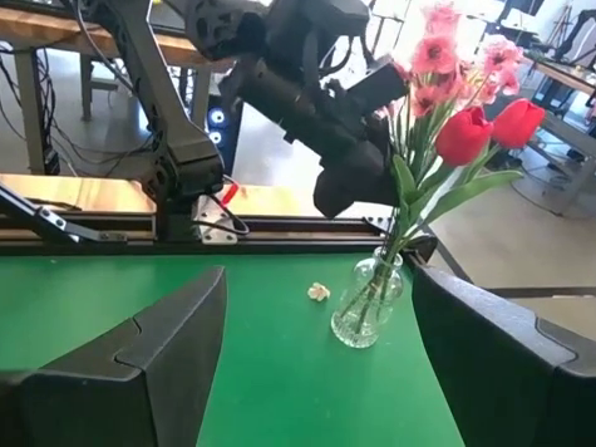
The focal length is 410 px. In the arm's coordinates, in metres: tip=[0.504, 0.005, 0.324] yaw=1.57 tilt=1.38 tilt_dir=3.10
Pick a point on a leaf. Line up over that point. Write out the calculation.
Leaf: at (459, 195)
Going straight down, the gripper lands: below the image
Gap right in the image ~ 0.142 m
Gap up in the image ~ 0.207 m
Image right, in the arm's axes = (cos(yaw), sin(yaw)) = (cos(1.57), sin(1.57)) = (0.001, 1.000)
Image up, in the arm's axes = (-sin(yaw), cos(yaw)) = (-1.000, 0.001)
Move = gap right * image right + gap up * image up = 0.142 * (0.001, 1.000) + 0.207 * (-1.000, 0.001) = (-0.207, 0.142) m
Goal = tip + move = (0.504, 0.005) + (-0.207, 0.142) = (0.297, 0.147) m
Distance to move = sqrt((-0.207)**2 + 0.142**2) = 0.251 m
Lined up to begin with (within 0.02 m)? 0.251 >= 0.02, so no
